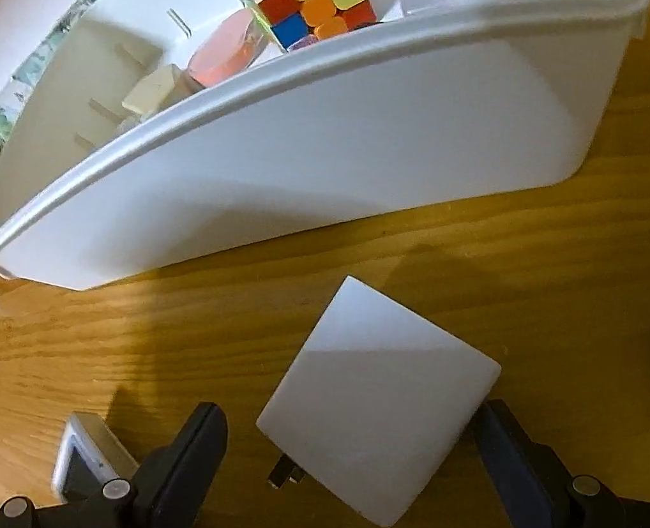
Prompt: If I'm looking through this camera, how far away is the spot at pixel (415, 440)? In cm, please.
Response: about 9.2cm

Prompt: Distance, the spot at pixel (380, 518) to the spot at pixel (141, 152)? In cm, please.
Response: about 11.9cm

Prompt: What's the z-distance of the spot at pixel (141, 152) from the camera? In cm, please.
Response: about 9.9cm

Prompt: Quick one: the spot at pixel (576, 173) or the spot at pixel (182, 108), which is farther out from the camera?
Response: the spot at pixel (576, 173)

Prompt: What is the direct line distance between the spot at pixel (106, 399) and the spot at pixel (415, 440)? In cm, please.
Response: about 17.8cm

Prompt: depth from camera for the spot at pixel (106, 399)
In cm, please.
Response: about 18.9cm

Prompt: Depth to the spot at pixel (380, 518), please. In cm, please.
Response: about 8.8cm

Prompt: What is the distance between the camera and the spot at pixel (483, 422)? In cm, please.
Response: about 9.9cm

